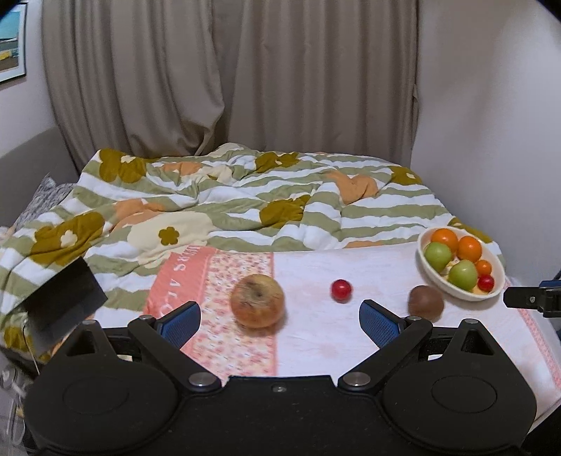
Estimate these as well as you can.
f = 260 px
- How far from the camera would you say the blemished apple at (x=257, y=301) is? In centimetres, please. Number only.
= 31.1
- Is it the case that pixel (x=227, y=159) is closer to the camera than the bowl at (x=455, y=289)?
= nope
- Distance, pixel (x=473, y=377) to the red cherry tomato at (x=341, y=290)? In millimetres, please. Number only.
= 322
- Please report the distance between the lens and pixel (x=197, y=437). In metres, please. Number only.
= 0.041
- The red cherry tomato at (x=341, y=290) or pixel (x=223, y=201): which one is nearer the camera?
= red cherry tomato at (x=341, y=290)
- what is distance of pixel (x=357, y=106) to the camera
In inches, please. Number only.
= 51.3
